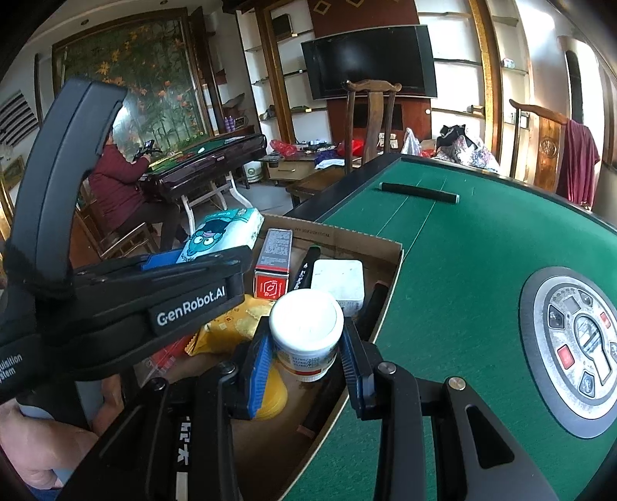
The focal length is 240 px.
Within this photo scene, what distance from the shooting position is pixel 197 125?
8.222 ft

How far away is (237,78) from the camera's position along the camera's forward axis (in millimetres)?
2409

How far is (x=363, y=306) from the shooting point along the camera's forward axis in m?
0.20

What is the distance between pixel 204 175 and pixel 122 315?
155.9cm

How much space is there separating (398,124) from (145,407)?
2.34 metres

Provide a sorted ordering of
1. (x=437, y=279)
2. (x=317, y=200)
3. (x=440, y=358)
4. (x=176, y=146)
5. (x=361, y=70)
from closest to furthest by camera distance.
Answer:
(x=440, y=358)
(x=437, y=279)
(x=317, y=200)
(x=361, y=70)
(x=176, y=146)

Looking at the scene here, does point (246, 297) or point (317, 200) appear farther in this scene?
point (317, 200)

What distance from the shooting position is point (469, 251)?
0.24 metres

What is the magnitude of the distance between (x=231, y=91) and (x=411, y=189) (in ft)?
11.12

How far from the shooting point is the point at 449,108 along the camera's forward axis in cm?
142.4

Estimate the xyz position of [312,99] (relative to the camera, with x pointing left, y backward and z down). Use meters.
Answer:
(-0.073, -2.147, -1.754)

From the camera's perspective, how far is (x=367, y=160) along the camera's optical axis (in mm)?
1000

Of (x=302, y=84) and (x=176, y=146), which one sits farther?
(x=176, y=146)

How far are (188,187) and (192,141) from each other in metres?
1.79

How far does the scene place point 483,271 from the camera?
0.689 ft

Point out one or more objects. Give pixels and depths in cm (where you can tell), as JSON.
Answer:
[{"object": "round control panel", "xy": [578, 343]}, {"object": "small white jar", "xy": [306, 331], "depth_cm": 9.9}, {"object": "white charger", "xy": [339, 279], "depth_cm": 20.1}, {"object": "black marker", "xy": [305, 268], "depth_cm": 22.1}, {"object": "pack", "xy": [224, 233], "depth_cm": 16.4}, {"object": "box", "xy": [347, 234], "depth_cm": 23.2}]

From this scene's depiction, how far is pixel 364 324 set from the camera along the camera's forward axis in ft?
0.59

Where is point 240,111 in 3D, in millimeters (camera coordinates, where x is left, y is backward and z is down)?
(908, -2760, -2089)
